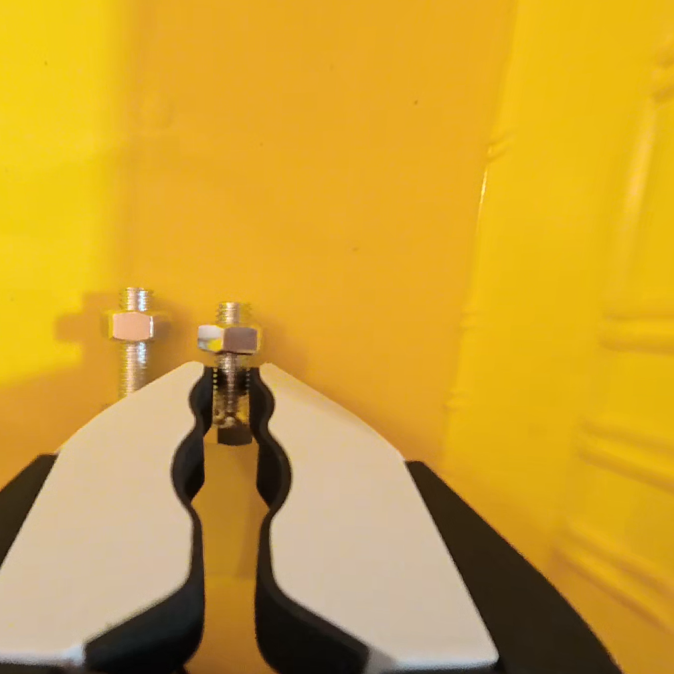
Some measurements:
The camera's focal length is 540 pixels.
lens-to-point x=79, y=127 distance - 13.7 centimetres
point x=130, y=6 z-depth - 13.9 centimetres
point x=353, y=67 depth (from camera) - 15.4 centimetres
